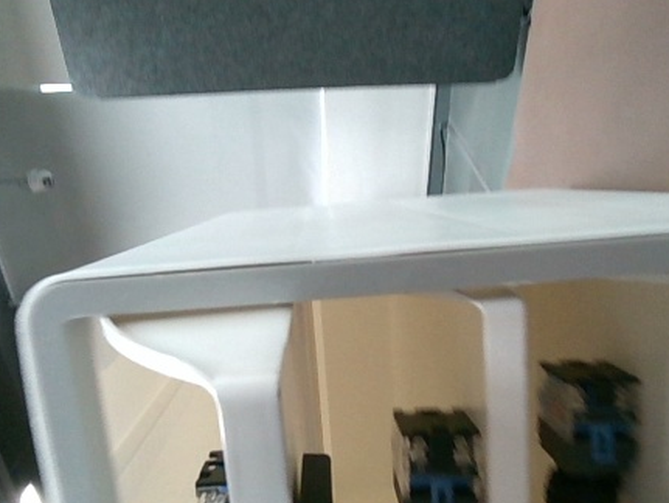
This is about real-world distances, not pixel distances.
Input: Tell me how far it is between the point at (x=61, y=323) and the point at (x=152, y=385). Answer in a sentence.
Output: A straight line from the point at (x=61, y=323) to the point at (x=152, y=385) would be 7.3 centimetres long.
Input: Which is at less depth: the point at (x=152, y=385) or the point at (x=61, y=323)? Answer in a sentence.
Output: In the depth comparison of the point at (x=152, y=385) and the point at (x=61, y=323), the closer one is the point at (x=61, y=323).
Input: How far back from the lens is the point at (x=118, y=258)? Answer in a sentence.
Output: The point at (x=118, y=258) lies at roughly 19.9 centimetres from the camera.
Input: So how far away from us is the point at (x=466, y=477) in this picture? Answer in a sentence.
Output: The point at (x=466, y=477) has a depth from the camera of 22.3 centimetres.
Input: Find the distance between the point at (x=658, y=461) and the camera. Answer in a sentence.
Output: In camera coordinates, the point at (x=658, y=461) has a depth of 22.2 centimetres.
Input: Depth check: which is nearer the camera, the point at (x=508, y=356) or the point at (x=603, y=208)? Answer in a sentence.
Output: Between the point at (x=508, y=356) and the point at (x=603, y=208), the one more in the foreground is the point at (x=508, y=356).
